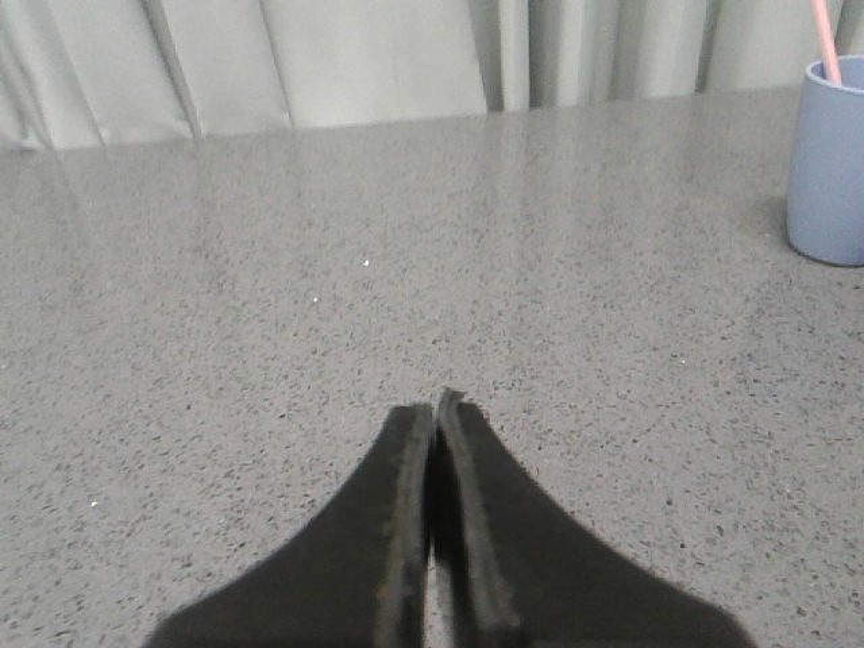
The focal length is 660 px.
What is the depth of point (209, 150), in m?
0.625
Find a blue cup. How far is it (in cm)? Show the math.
Pixel: (826, 174)
Edge pixels: (825, 78), (825, 261)
Span in the image = 261 − 78 = 183 px
Real span ≈ 10.8 cm
Distance = focal length × real span ÷ span in the image = 660 × 10.8 ÷ 183 = 39.0 cm
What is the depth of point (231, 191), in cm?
54.6
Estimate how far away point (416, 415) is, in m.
0.113
